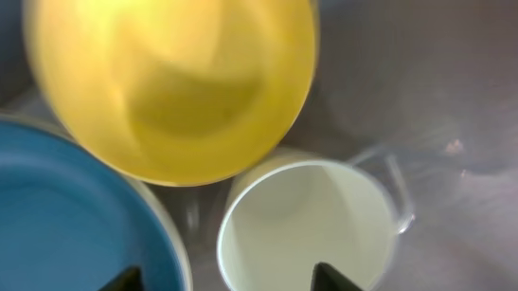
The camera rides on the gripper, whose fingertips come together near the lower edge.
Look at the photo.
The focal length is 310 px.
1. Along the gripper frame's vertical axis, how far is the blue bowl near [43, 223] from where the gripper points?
4.5 cm down
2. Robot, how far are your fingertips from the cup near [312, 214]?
Around 13.1 cm
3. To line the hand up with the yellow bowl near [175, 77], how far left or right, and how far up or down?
3.3 cm to the left, 4.2 cm up
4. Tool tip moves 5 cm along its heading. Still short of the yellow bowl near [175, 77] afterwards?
Yes
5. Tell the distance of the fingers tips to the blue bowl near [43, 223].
Around 15.9 cm
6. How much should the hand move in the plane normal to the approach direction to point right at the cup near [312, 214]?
5.6 cm to the right, 4.9 cm down
